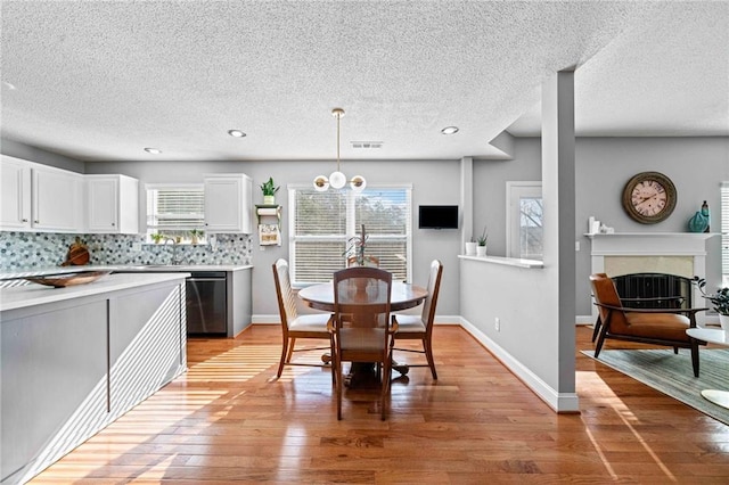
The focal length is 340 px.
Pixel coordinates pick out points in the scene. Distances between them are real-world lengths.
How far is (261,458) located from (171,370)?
1.51 m

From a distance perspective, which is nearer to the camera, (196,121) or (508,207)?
(196,121)

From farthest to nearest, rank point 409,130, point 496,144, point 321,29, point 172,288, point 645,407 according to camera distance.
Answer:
point 496,144, point 409,130, point 172,288, point 645,407, point 321,29

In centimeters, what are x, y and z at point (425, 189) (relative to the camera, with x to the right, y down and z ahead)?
(90, -78, 498)

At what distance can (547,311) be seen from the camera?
2.50 metres

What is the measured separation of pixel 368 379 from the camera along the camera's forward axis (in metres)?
2.97

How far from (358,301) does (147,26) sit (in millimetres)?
2051

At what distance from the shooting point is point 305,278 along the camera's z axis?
5055 mm

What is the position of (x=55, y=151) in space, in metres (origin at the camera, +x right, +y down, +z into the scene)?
(-4.09, -1.20, 4.47)

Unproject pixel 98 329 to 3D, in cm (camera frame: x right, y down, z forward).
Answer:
(-167, 55, 212)

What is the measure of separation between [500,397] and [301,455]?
1.56 metres

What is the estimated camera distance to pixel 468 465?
182 centimetres

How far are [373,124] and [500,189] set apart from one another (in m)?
2.42

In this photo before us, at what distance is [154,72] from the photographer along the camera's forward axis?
94.7 inches

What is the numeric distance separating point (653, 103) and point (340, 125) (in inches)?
126

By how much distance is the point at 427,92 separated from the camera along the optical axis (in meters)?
2.74

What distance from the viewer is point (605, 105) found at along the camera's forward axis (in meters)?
3.48

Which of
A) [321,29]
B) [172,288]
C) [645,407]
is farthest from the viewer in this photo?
[172,288]

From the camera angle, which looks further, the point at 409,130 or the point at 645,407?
the point at 409,130

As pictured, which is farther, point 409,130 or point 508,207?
point 508,207

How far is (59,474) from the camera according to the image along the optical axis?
1.75 metres

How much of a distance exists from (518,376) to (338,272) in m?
1.92

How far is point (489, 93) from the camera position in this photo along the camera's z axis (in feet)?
9.16
